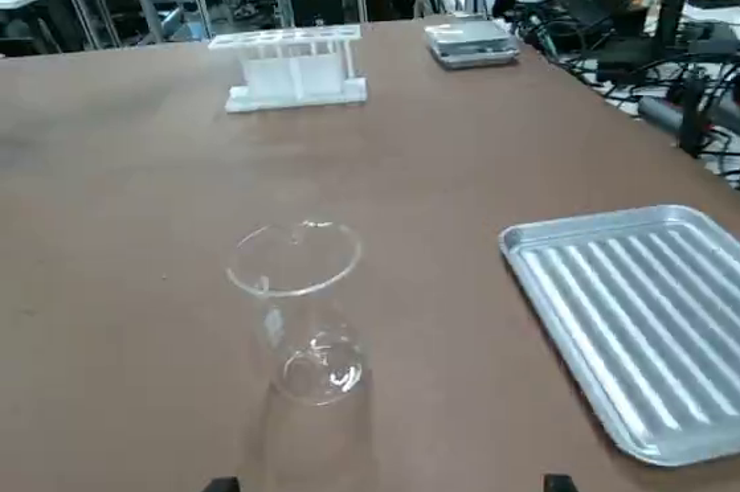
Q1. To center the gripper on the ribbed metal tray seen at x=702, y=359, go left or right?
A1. I'm going with right.

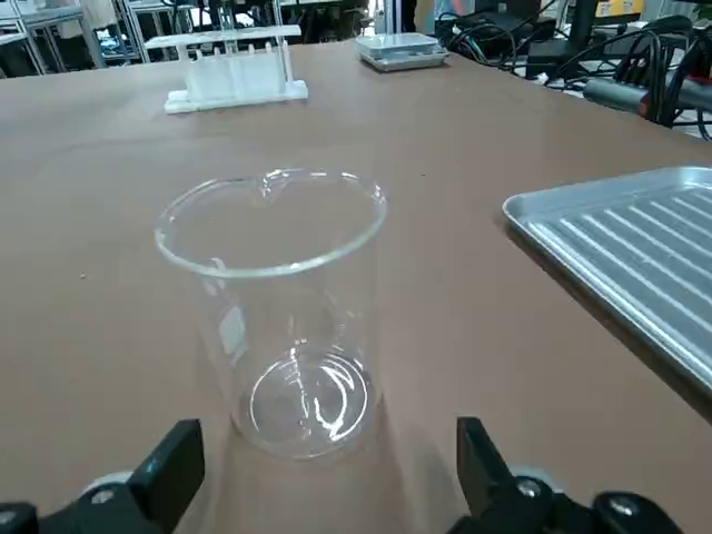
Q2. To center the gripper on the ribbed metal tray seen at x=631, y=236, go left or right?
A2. I'm going with right.

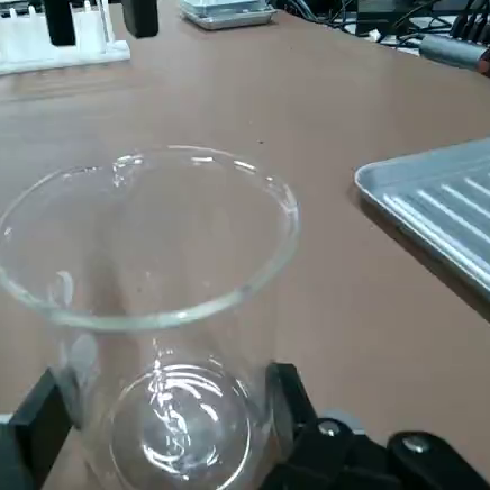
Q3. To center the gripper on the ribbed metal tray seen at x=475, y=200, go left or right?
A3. I'm going with right.

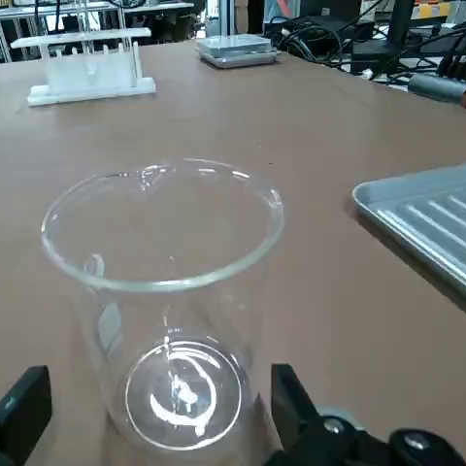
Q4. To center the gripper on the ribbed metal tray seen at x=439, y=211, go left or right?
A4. I'm going with right.

